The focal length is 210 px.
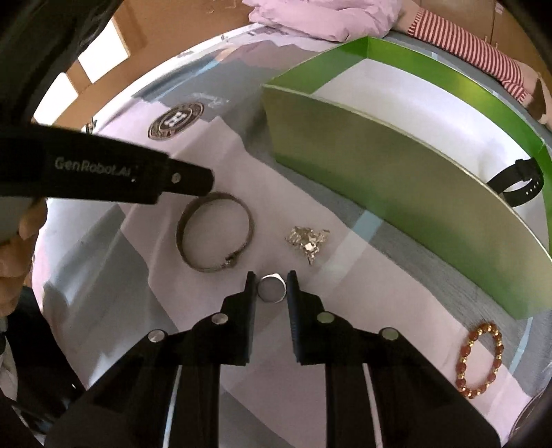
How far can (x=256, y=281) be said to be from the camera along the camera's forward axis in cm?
12.4

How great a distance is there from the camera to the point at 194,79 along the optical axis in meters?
0.300

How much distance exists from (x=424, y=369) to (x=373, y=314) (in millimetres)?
66

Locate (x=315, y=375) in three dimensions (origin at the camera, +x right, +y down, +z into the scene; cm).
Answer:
(2.4, 8.6, 9.7)

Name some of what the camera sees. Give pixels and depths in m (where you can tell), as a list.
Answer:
- red-and-gold bead bracelet (479, 358)
- small silver ring (272, 288)
- green box (397, 171): 0.095 m
- silver bangle (216, 238)
- black watch (518, 182)
- striped cloth (473, 51)

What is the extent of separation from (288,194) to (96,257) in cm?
19.0

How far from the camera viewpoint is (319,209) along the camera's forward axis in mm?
145

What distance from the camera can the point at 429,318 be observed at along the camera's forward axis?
0.098 metres

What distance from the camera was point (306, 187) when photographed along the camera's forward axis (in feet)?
0.508

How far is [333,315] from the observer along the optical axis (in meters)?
0.077

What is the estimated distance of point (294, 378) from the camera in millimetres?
98

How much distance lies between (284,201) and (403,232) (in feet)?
0.291

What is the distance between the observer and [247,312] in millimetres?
82

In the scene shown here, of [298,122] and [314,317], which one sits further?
[298,122]

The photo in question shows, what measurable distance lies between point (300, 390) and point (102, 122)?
505 millimetres

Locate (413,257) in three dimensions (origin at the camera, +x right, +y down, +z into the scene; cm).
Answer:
(9.4, 2.2, 11.8)

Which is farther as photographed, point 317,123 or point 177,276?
point 177,276

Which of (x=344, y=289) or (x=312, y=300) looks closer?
(x=312, y=300)
